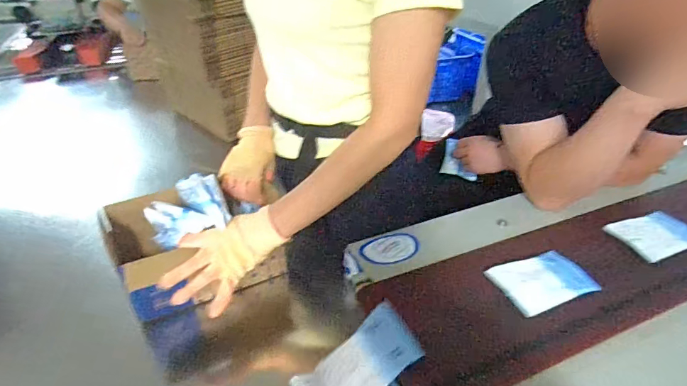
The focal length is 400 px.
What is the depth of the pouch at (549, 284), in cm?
58.5
